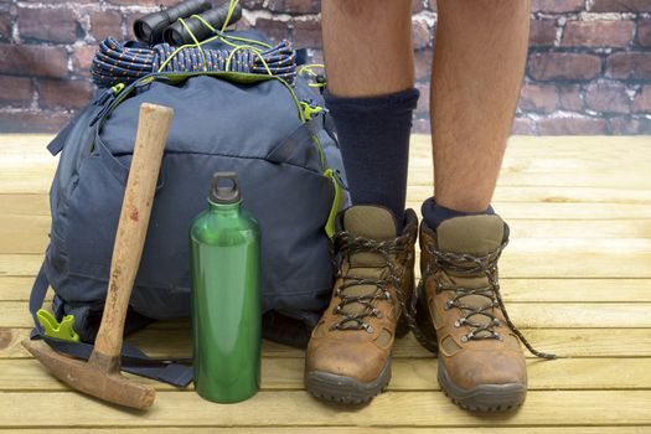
please estimate depth for the coiled blue rope
Use metres. Number only. 1.62
Calculate the distance from the blue backpack near [191, 156] to the navy blue sock near [376, 146]. Use metres. Number only. 0.22
Give the depth of the blue backpack relative to the camera. Use metres. Number only. 1.47
Along the viewing direction, how far away is the navy blue sock near [376, 146] in metres? Number only. 1.50
Under 0.6m from the camera, the green water bottle? nope
Report the depth value at the brown hiking boot near [362, 305]. Use metres. Number only. 1.49
Find which of the surface at [93, 309] and the surface at [578, 194] lies farther from the camera. surface at [578, 194]
Distance of the surface at [196, 168] from the lens in metres? Number only. 1.47
